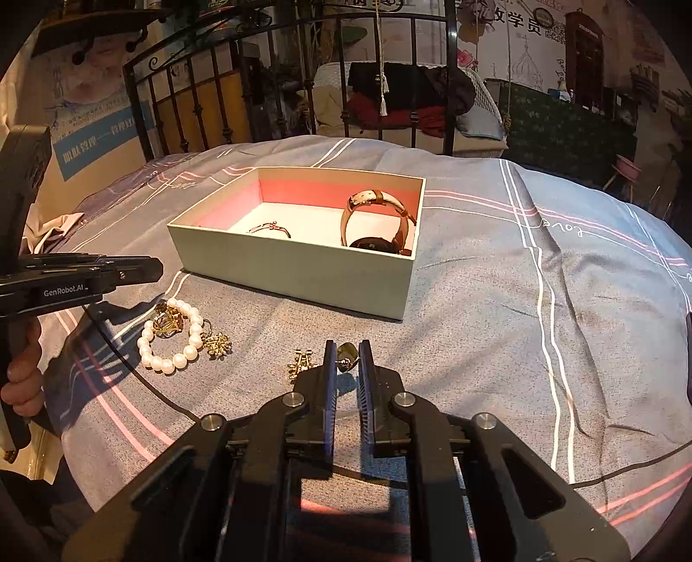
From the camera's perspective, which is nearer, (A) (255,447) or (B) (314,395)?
(A) (255,447)

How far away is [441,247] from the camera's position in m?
0.227

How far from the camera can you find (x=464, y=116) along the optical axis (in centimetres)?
119.3

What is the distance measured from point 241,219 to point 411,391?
260 millimetres

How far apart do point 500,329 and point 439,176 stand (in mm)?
278

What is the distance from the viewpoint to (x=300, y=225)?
0.274 m

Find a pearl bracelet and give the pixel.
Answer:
(166, 365)

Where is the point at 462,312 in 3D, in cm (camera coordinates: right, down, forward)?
(7.9, 2.2, 16.6)

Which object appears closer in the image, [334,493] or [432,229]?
[334,493]

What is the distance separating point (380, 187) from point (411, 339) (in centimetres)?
17.5

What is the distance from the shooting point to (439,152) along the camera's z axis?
3.842 feet

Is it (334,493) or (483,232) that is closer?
(334,493)

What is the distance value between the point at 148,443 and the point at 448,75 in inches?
39.71

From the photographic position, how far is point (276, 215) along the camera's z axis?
29.3cm

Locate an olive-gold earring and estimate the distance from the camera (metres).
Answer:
(346, 356), 0.118 metres

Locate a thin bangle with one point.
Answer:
(271, 227)

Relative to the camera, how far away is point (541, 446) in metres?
0.088

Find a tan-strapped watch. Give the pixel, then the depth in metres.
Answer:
[376,216], 0.283 metres

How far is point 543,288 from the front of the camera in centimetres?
18.0

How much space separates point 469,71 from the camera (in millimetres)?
1273

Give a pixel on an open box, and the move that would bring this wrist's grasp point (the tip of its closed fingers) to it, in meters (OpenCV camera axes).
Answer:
(294,276), offset (-0.034, -0.038, 0.046)

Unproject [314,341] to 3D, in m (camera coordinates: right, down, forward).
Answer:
(-0.019, 0.038, 0.162)
